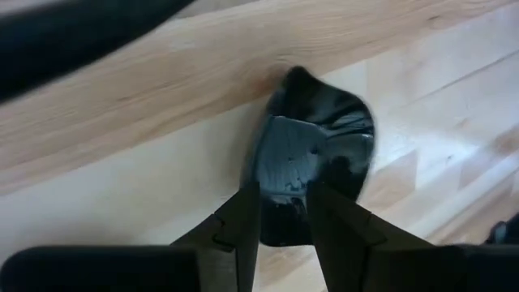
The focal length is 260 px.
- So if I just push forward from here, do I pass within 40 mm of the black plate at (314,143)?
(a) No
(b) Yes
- (b) Yes
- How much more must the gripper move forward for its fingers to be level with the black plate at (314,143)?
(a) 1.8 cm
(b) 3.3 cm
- (b) 3.3 cm
